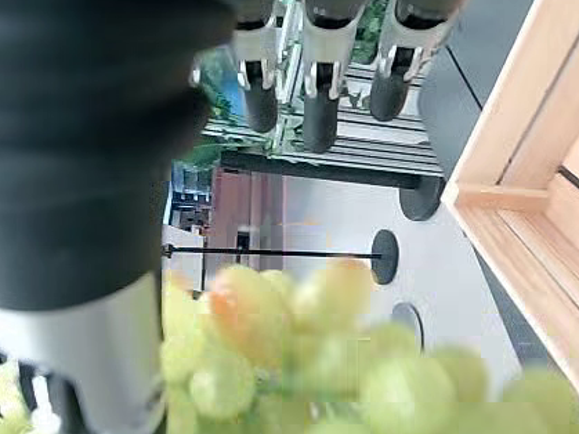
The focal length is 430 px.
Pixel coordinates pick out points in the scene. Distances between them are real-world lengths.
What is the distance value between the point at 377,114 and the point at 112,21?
15.2 centimetres

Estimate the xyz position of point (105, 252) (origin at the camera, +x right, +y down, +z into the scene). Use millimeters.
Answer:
(-26, 5, 59)

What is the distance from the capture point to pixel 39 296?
0.192ft

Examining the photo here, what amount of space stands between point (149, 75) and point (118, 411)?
0.187ft

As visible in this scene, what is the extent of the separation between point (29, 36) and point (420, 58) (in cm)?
13.6

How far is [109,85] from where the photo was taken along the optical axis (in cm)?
4.9

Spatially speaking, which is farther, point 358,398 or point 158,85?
point 358,398

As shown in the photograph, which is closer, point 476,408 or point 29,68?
point 29,68

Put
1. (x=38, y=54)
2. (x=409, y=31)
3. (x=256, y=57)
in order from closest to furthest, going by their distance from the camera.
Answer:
(x=38, y=54)
(x=409, y=31)
(x=256, y=57)

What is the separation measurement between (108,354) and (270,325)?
6.3 cm

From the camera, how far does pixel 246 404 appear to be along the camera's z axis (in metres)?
0.116

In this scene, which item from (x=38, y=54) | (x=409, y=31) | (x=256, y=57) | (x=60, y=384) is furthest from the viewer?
(x=256, y=57)

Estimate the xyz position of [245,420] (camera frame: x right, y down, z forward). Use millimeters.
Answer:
(-12, 55, 116)

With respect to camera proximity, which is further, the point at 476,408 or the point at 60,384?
the point at 476,408

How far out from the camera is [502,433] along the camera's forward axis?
104 millimetres

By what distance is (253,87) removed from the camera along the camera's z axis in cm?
18.9

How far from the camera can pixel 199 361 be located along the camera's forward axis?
11.7 cm

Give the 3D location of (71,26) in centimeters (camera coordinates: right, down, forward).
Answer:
(-2.2, -2.0, 4.4)

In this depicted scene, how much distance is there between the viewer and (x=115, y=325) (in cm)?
6.6

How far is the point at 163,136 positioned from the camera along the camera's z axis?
56mm

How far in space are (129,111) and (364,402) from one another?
0.095 m

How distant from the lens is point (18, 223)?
53mm

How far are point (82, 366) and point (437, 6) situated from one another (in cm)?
10.5
